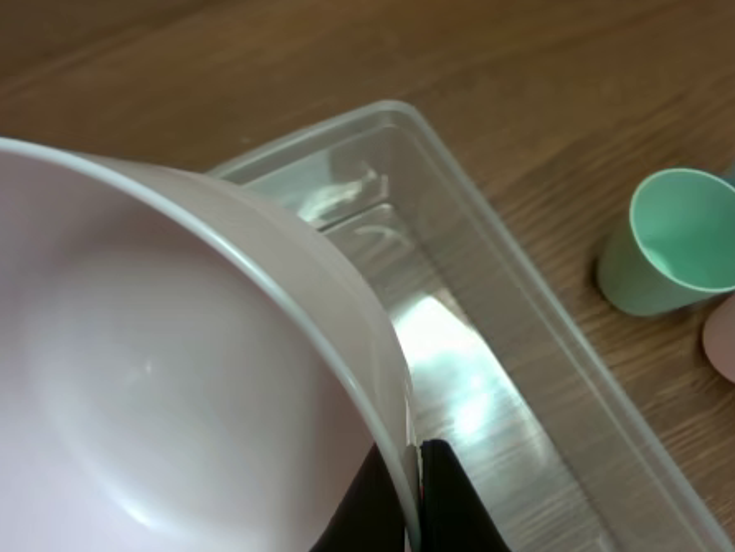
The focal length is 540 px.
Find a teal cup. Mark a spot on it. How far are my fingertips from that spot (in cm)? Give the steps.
Where the fingertips would meet: at (410, 459), depth ≈ 9.5 cm
Teal cup: at (684, 252), depth ≈ 36.1 cm
Forward = object depth - fingertip depth = 36.1 - 9.5 = 26.6 cm
Right of the fingertips ≈ 18.2 cm
Down from the fingertips ≈ -4.6 cm
Straight-line distance = √(forward² + right² + down²) = √(26.6² + 18.2² + (-4.6)²) = 32.6 cm
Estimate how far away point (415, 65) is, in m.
0.43
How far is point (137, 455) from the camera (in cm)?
14.6
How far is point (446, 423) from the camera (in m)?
0.33
